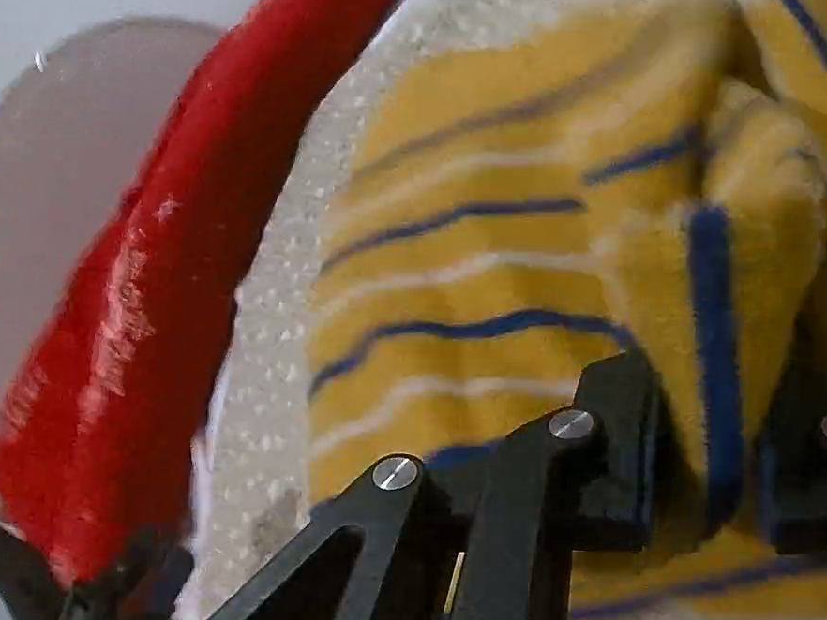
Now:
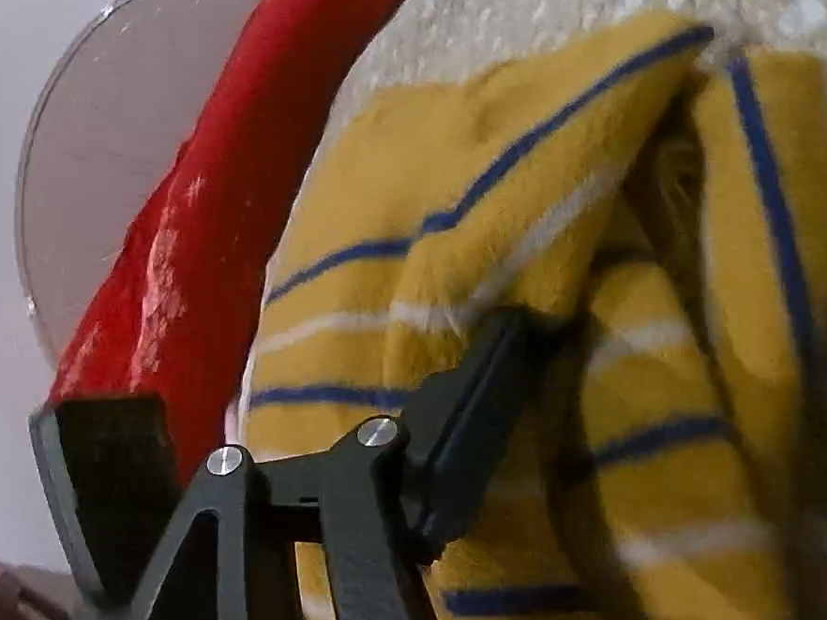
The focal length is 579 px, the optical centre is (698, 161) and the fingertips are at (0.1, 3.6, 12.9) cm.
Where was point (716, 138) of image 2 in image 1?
[774, 33]
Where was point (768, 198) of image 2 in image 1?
out of view
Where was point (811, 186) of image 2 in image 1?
out of view
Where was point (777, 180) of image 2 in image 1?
out of view
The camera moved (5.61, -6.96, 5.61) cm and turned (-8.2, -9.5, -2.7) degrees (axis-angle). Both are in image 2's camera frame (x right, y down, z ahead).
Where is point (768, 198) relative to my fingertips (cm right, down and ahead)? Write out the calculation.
Match in image 1: out of view, so can't triangulate
Depth ≈ 11.9 cm
Right of the camera = (x - centre x) * depth / focal length = (768 - 698) * 11.9 / 579 = 1.4 cm
Down from the camera = (y - centre y) * depth / focal length = (198 - 161) * 11.9 / 579 = 0.8 cm
Offset = (right, down, depth) - fingertips = (1.4, 0.8, 11.9) - (0.1, 3.6, 12.9) = (1.3, -2.8, -1.0) cm
Between the fingers? no
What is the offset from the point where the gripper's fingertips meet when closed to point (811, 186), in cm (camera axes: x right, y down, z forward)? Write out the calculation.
Match in image 1: out of view, so can't triangulate
Depth ≈ 12.3 cm
Right of the camera = (x - centre x) * depth / focal length = (811 - 698) * 12.3 / 579 = 2.4 cm
Down from the camera = (y - centre y) * depth / focal length = (186 - 161) * 12.3 / 579 = 0.5 cm
Offset = (right, down, depth) - fingertips = (2.4, 0.5, 12.3) - (0.1, 3.6, 12.9) = (2.3, -3.1, -0.6) cm
Between the fingers? no
